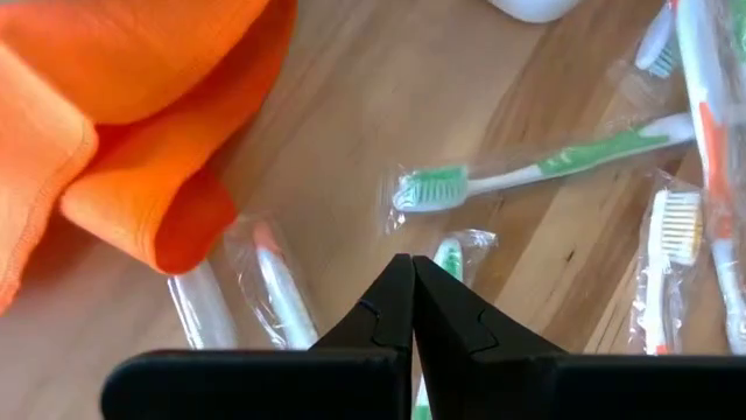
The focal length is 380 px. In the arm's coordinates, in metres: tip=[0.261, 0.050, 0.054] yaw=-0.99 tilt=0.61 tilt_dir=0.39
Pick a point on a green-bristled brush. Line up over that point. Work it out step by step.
Green-bristled brush: pixel (536, 169)
Going straight down, the gripper lands at: (388, 286)
Offset right in the picture ≈ 0.062 m
Offset up in the picture ≈ 0.048 m
Picture right, in the arm's axes = (cos(yaw), sin(yaw)) = (cos(-0.99), sin(-0.99)) = (0.549, -0.836)
Picture up, in the arm's axes = (-sin(yaw), cos(yaw)) = (0.836, 0.549)
Move = offset right × picture right + offset up × picture up = 0.062 × (0.549, -0.836) + 0.048 × (0.836, 0.549) = (0.074, -0.025) m
New position = tip + move = (0.261, 0.050) + (0.074, -0.025) = (0.335, 0.025) m
Length of the move = √(0.074² + (-0.025)²) = 0.078 m
Lined up before the move (within 0.02 m)? 0.078 ≥ 0.02, so no
